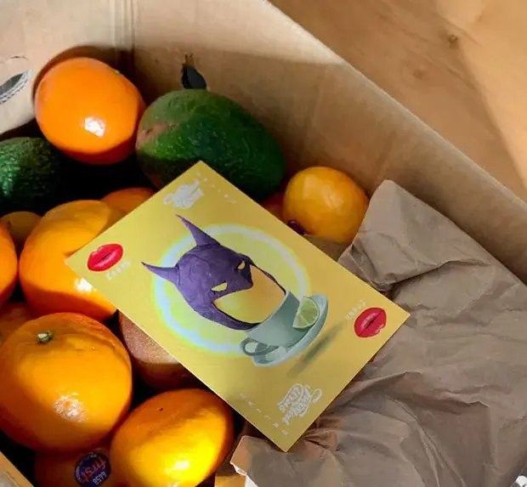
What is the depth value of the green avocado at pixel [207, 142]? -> About 68.3 centimetres
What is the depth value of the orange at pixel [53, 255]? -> About 63.6 centimetres
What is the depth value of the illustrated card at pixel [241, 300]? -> About 63.4 centimetres
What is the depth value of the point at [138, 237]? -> About 65.2 centimetres
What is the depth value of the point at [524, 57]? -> About 85.3 centimetres
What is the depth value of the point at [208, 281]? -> About 63.8 centimetres
